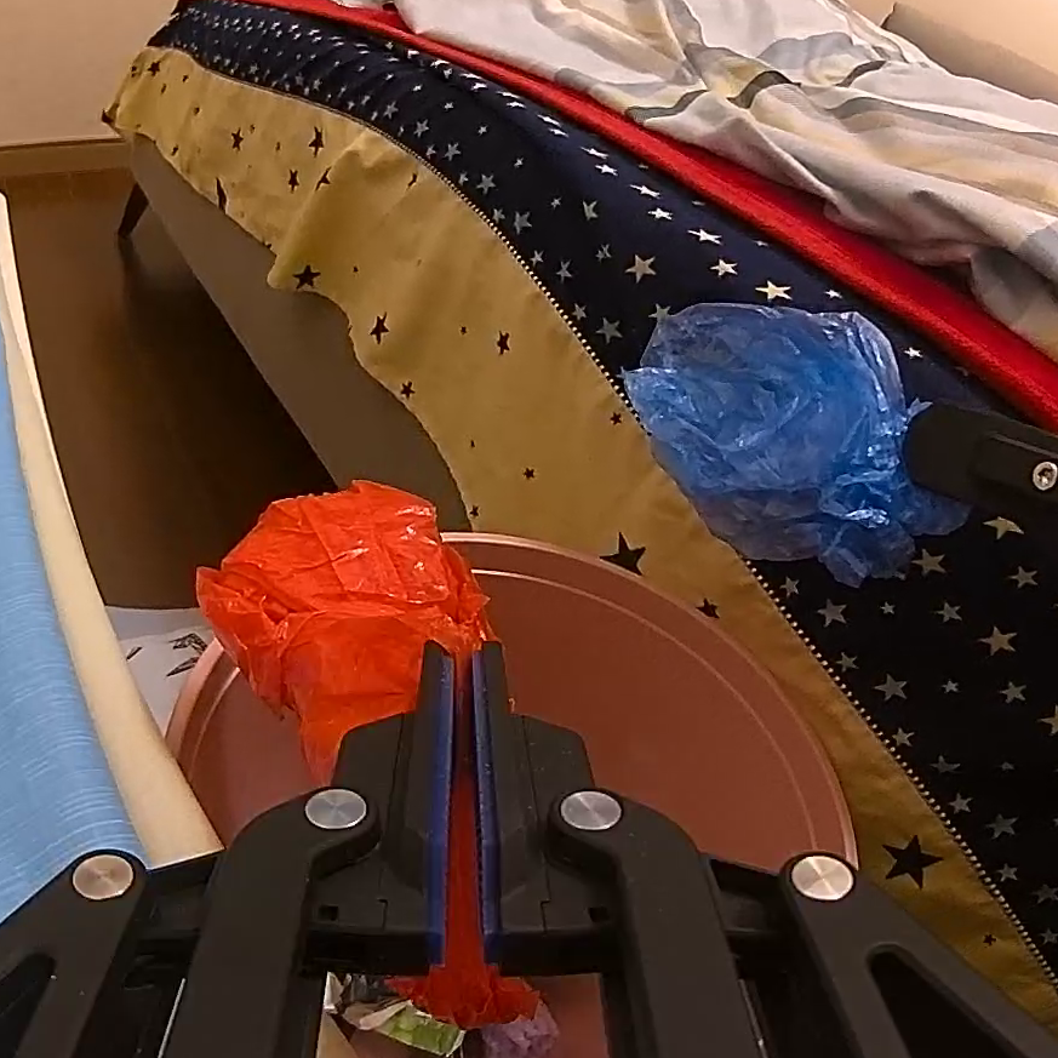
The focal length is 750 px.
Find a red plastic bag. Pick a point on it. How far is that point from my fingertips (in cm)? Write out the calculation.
Where the fingertips would meet: pixel (464, 673), depth ~ 13.1 cm
Red plastic bag: pixel (332, 596), depth ~ 15.1 cm
Ahead = object depth - fingertip depth = 15.1 - 13.1 = 2.0 cm
Right of the fingertips ~ -2.7 cm
Down from the fingertips ~ -1.0 cm
Total distance = sqrt(ahead**2 + right**2 + down**2) = sqrt(2.0**2 + (-2.7)**2 + (-1.0)**2) = 3.5 cm
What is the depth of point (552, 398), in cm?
35.4
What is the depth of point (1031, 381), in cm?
20.7
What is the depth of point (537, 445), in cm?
36.7
